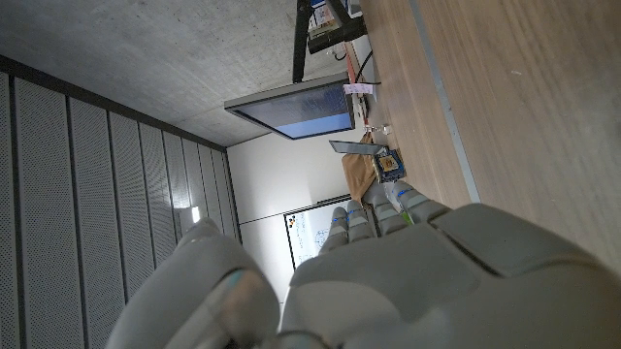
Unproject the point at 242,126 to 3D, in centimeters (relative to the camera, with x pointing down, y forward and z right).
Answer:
(-55.8, 221.7, -71.6)

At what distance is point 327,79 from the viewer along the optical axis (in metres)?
0.570

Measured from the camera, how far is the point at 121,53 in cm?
113.8

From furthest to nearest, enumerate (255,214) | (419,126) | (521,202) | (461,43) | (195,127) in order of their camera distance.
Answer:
(255,214)
(195,127)
(419,126)
(461,43)
(521,202)

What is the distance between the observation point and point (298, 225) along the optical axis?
2.081 meters

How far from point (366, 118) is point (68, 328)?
1.873m

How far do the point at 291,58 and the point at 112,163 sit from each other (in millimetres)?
1314

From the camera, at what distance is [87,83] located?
1276 millimetres

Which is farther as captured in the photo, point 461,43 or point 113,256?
point 113,256

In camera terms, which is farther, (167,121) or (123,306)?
(167,121)

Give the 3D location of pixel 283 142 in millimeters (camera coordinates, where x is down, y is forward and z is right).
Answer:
(-452, 2441, -315)

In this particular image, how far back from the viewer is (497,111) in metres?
0.173

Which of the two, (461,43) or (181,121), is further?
(181,121)

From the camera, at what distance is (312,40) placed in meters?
0.645

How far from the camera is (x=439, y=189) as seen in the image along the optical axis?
0.332m

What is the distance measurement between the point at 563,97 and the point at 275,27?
4.527 ft

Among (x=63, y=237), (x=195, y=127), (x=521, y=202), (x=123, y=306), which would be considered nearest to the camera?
(x=521, y=202)

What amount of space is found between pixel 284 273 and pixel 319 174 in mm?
1058

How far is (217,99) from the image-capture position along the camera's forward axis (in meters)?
1.708

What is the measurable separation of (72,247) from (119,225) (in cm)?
24.1

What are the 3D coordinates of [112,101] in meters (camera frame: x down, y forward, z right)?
(-0.519, 1.445, -1.340)

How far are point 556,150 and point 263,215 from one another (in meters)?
2.423

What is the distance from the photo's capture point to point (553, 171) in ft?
0.449
